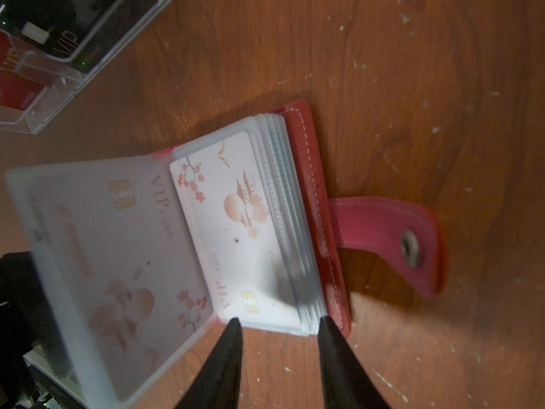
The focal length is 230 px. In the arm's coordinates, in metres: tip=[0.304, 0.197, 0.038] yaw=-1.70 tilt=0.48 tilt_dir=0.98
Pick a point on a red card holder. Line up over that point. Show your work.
Red card holder: at (320, 212)
Going straight down, the gripper lands at: (286, 316)
Offset right in the picture: about 0.009 m
Offset up in the picture: about 0.042 m
Picture right, in the arm's axes = (cos(yaw), sin(yaw)) = (cos(-1.70), sin(-1.70)) = (-0.129, -0.992)
Picture up, in the arm's axes = (-sin(yaw), cos(yaw)) = (0.992, -0.129)
Move = offset right * picture right + offset up * picture up = 0.009 * (-0.129, -0.992) + 0.042 * (0.992, -0.129) = (0.041, -0.014) m
New position = tip + move = (0.304, 0.197) + (0.041, -0.014) = (0.345, 0.183) m
Distance to move = sqrt(0.041^2 + (-0.014)^2) = 0.043 m
Already lined up (within 0.02 m)? 0.043 >= 0.02, so no
